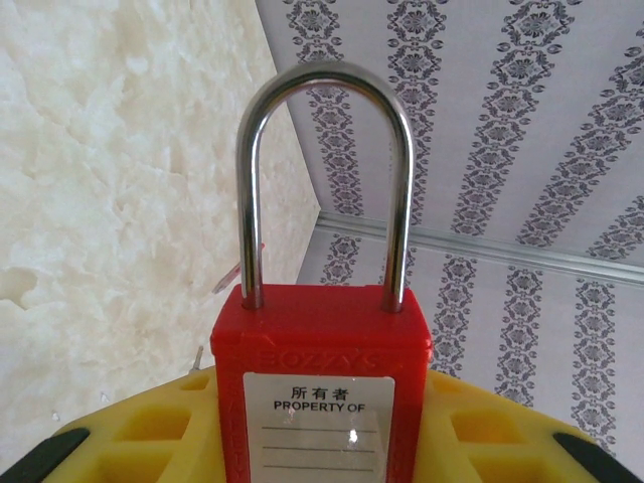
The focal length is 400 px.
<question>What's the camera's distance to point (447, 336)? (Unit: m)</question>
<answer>0.828 m</answer>
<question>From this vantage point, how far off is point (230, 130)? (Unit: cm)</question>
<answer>50.4 cm</answer>
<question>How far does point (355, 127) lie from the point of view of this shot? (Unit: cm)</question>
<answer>67.6 cm</answer>
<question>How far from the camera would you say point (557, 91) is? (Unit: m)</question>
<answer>0.508 m</answer>
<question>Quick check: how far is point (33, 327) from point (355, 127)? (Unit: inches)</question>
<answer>21.3 in</answer>
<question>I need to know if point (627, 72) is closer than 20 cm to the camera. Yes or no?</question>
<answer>No</answer>
